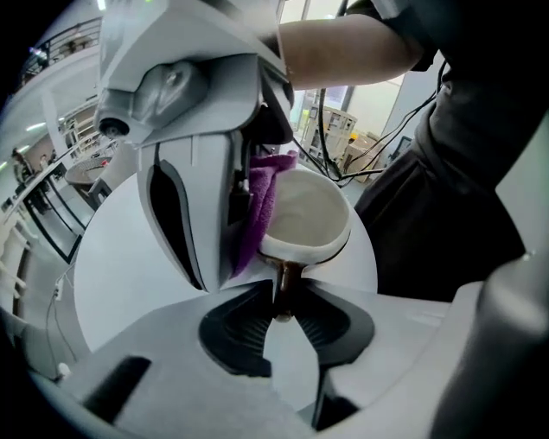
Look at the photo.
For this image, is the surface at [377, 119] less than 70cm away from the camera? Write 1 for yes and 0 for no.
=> 0
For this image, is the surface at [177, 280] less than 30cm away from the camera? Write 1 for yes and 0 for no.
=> 1
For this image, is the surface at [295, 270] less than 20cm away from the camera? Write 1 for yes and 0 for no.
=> 1
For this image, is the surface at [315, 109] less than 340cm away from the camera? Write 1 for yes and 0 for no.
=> 1
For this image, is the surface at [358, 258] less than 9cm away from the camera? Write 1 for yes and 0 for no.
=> 0
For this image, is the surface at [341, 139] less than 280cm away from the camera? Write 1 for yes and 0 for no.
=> 1
